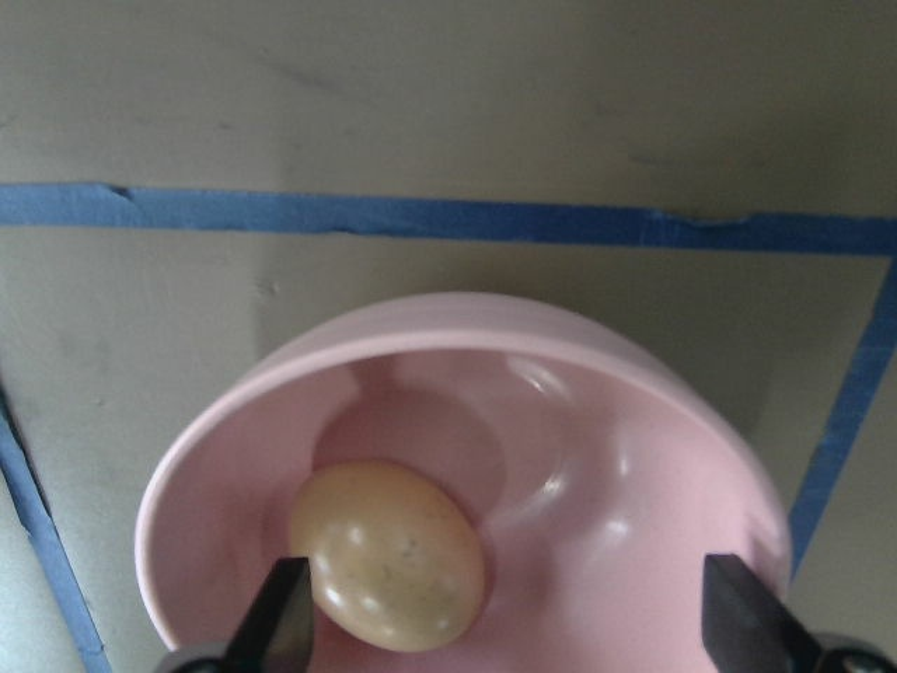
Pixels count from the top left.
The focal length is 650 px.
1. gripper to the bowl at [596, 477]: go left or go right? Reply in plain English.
Relative to my fingers, the bowl at [596, 477] is on my right.
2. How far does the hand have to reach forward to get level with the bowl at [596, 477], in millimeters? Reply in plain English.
The along-axis distance from the fingertips to the bowl at [596, 477] works out to 14 mm.
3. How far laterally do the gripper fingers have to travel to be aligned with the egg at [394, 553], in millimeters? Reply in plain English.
Relative to the jaws, the side-to-side position of the egg at [394, 553] is 27 mm to the left.
